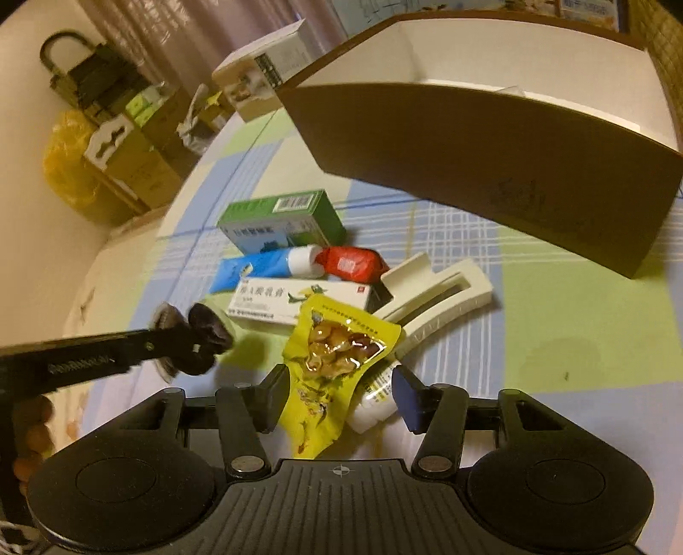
Tell me the distance between the camera and pixel (461, 236). Give it in mm. Return JSON.
=> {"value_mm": 240}
Camera distance of pixel (217, 341), in mm? Return JSON.
=> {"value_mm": 232}
Ranking the point at pixel (431, 295) and pixel (259, 65) by distance from the camera, which comes out farther? Return JSON.
=> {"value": "pixel (259, 65)"}
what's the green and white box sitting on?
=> the checked tablecloth
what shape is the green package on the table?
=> it's a rectangular box.
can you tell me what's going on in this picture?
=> a black gripper is over a table with a checked cloth, where a yellow pouch, some small boxes, tubes and other bits are piled near a big open box.
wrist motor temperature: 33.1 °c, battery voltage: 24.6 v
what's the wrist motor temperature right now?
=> the wrist motor is at 33.1 °c.
